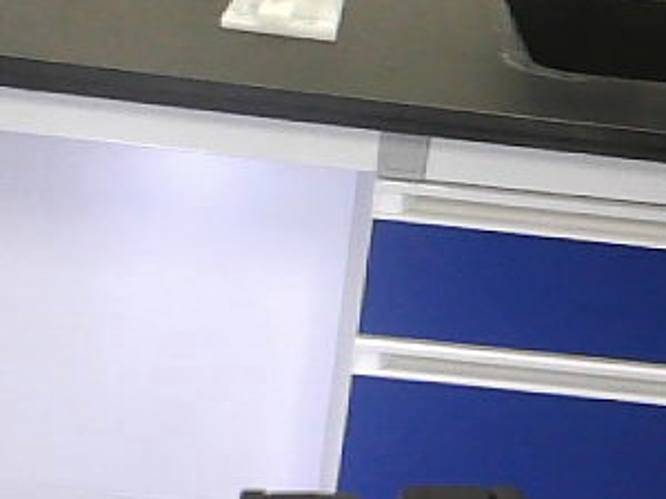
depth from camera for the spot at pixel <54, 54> 83.7 cm
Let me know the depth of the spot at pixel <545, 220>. 88.0 cm
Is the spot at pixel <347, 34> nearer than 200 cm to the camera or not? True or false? true
